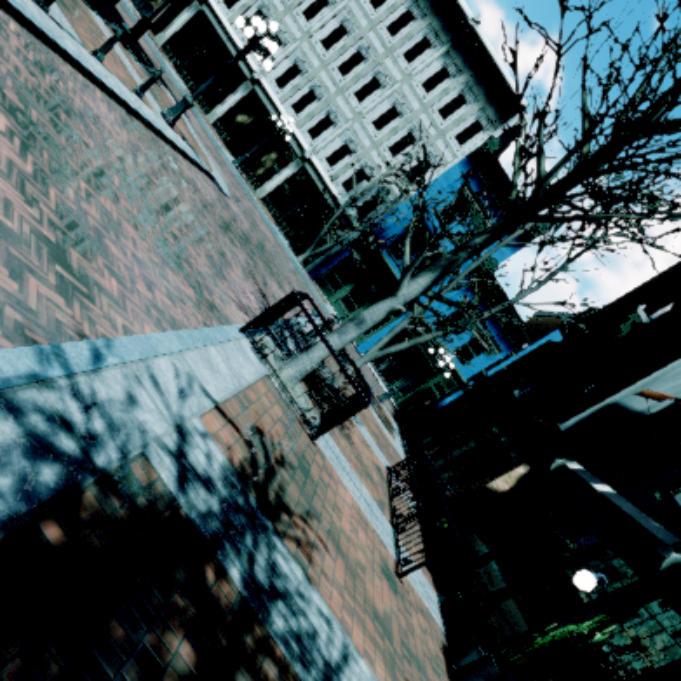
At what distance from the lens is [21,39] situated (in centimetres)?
786

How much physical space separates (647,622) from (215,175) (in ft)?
57.6

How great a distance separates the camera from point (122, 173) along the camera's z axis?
8459 mm

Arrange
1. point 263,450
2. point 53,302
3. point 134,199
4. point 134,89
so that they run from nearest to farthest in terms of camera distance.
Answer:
1. point 53,302
2. point 263,450
3. point 134,199
4. point 134,89

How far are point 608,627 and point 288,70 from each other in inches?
1260

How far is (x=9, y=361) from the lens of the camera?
9.47 ft

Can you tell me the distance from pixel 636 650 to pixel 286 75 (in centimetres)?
3195

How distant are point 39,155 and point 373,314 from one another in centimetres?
523

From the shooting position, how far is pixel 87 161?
7195 millimetres

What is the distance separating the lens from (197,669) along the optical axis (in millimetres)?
2735

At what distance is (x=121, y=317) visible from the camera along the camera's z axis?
5.07m

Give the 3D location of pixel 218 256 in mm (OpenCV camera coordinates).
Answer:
(-2537, -1647, 11447)

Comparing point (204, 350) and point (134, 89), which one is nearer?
point (204, 350)

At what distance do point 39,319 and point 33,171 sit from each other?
234cm

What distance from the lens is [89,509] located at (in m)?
2.76

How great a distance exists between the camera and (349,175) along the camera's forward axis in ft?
108

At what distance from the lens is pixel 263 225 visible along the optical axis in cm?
2641

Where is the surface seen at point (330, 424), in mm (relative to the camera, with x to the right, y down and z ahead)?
(-206, 1365, 8872)

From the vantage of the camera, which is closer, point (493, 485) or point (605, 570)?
point (605, 570)

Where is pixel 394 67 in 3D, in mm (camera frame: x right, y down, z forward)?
(2463, -13972, 32321)

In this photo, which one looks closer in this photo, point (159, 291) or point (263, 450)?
point (263, 450)

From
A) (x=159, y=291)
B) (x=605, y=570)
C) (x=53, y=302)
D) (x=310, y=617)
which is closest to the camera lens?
(x=53, y=302)

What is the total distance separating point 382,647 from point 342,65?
3217 cm
